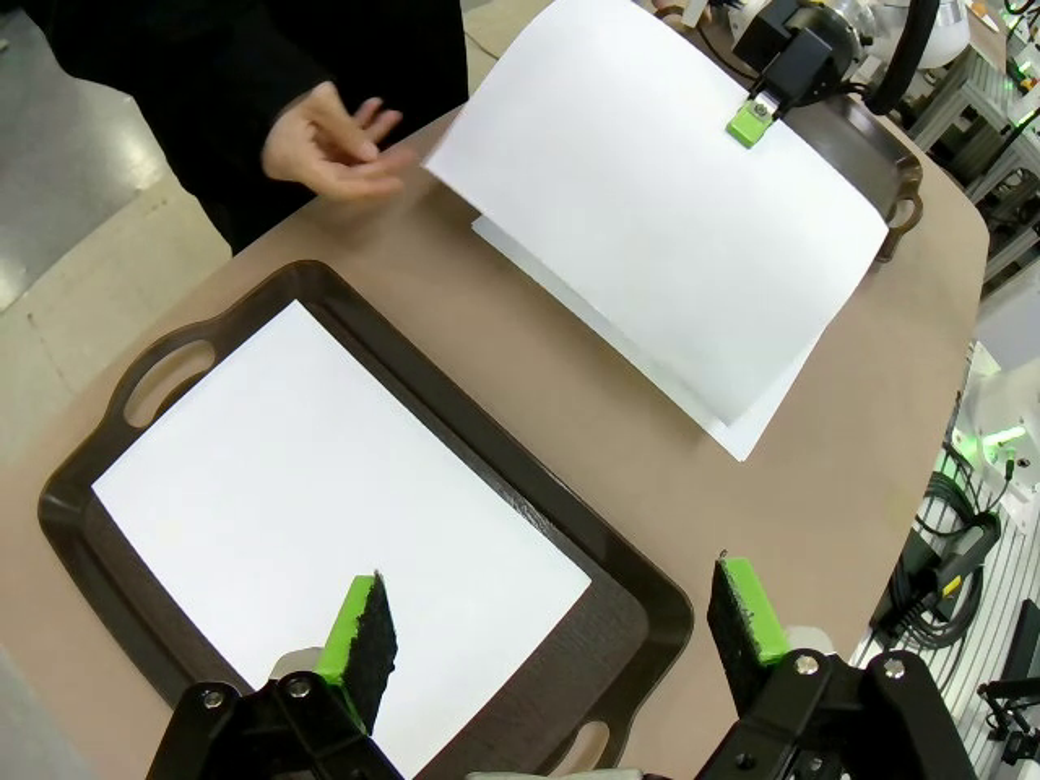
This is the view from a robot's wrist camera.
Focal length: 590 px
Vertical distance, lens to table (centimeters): 39
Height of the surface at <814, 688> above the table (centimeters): 31
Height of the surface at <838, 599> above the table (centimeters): 0
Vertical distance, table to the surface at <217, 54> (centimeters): 12
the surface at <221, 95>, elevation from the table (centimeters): 10
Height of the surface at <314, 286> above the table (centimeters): 2
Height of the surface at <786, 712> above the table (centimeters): 31
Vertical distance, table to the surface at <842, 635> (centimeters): 0
